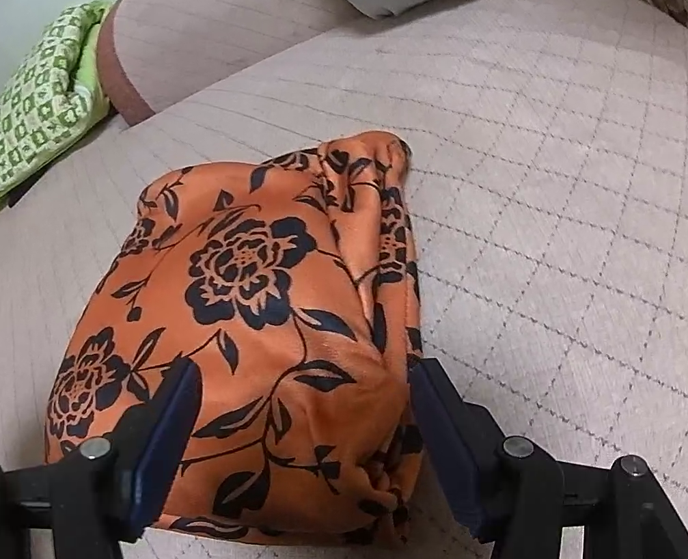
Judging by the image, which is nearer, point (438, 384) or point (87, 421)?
point (438, 384)

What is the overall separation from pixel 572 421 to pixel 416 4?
1.411ft

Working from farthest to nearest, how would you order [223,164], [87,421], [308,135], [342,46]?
1. [342,46]
2. [308,135]
3. [223,164]
4. [87,421]

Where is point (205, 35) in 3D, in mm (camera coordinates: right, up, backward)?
(-195, 355, -514)

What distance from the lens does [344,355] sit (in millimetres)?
159

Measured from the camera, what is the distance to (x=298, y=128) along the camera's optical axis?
359 millimetres

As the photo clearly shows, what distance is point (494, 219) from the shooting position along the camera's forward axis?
22.2 centimetres

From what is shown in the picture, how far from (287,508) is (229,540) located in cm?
5.6

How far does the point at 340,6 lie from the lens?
1.544 ft

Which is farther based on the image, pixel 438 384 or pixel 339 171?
pixel 339 171

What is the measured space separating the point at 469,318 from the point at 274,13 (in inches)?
19.73

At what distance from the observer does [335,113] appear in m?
0.35

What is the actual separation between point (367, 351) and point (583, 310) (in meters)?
0.10

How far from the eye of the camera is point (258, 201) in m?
0.23

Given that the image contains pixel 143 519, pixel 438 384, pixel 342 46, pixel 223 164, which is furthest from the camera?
pixel 342 46

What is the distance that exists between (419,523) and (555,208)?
17.0 cm

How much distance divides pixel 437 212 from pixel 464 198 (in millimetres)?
18

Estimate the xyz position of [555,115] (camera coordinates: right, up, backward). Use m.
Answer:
(0.144, 0.105, -0.239)

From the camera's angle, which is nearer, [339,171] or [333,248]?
[333,248]

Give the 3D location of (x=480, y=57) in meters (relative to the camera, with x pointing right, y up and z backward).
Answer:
(0.120, 0.182, -0.305)

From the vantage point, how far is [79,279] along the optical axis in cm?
37.8

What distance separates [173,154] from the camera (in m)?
0.45

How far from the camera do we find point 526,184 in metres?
0.22
